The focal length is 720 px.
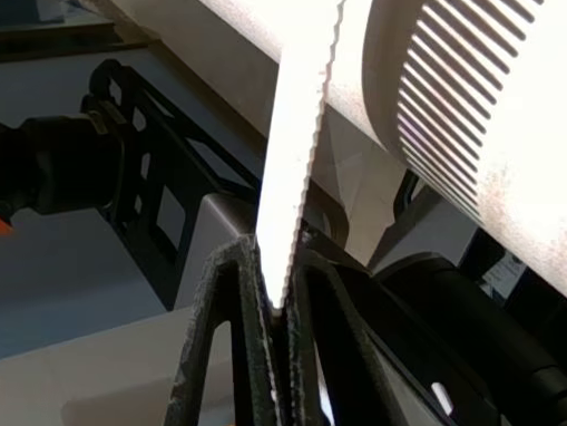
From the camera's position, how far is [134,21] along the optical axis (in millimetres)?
1967

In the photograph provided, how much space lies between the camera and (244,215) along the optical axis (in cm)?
51.0

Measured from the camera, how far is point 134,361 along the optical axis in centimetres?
36.7

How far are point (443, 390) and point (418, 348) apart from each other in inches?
1.29

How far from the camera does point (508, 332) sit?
529 mm

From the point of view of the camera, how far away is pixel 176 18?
5.902 feet

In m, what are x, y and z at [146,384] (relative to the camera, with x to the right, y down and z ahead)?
(-0.071, 0.088, 0.360)

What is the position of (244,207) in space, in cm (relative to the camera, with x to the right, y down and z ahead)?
(-2.9, -0.3, 51.7)

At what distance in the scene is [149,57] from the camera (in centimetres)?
185.4

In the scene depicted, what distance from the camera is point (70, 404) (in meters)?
0.34

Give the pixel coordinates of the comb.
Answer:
(302, 83)

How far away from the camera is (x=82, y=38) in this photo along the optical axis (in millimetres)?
1931
